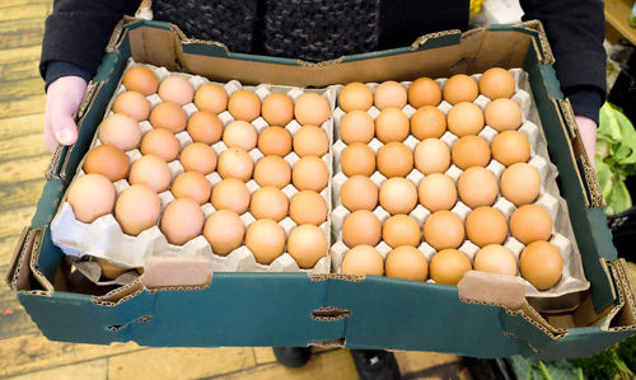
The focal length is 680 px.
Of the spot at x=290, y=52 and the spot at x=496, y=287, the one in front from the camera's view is the spot at x=496, y=287.
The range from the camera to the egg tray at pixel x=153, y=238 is 66 centimeters.
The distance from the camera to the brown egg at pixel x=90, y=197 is 66 centimeters.
